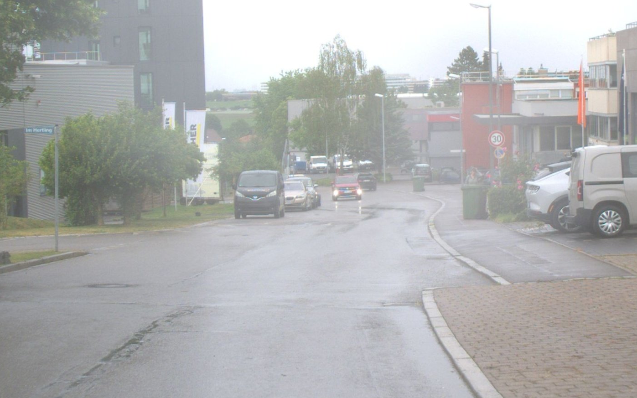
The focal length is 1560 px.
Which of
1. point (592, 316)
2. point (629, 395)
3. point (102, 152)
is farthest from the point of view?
point (102, 152)

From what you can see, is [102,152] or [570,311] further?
[102,152]

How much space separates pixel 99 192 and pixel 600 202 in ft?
82.7

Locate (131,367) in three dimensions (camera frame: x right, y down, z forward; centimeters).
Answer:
(-151, 136, 1262)

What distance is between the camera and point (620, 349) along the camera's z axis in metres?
13.2

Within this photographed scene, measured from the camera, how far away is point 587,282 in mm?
21739

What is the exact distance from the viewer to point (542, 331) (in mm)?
15047

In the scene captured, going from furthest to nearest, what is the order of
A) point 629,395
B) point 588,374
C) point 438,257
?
1. point 438,257
2. point 588,374
3. point 629,395

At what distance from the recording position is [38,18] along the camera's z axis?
836 inches

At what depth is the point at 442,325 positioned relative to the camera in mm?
16420

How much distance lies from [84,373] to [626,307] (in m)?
6.96

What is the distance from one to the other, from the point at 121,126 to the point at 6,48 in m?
27.7

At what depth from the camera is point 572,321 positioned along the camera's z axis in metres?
15.7

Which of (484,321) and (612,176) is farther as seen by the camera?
(612,176)

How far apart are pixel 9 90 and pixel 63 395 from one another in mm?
11511

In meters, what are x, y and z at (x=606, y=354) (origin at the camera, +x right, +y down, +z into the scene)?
(2.39, 1.28, 13.03)

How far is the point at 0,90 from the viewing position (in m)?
21.9

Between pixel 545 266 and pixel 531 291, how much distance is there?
4.67 metres

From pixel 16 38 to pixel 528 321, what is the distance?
8.60 meters

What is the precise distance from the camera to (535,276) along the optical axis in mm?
23076

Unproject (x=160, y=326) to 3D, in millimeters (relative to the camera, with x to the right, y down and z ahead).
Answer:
(-1650, 1324, 16283)

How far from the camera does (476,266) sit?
26.5 meters
